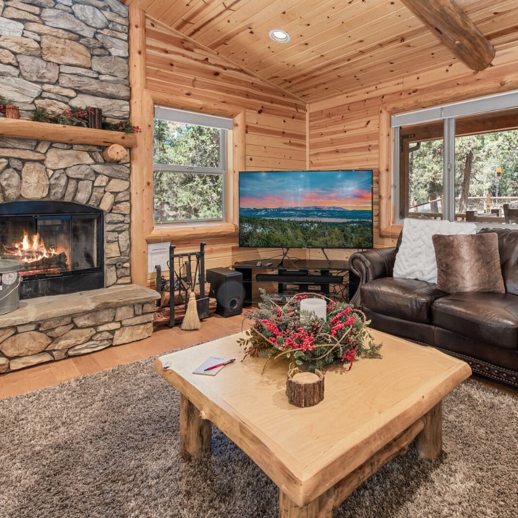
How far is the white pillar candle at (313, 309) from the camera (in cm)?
182.1
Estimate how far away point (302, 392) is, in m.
1.385
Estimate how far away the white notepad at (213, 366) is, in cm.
170.8
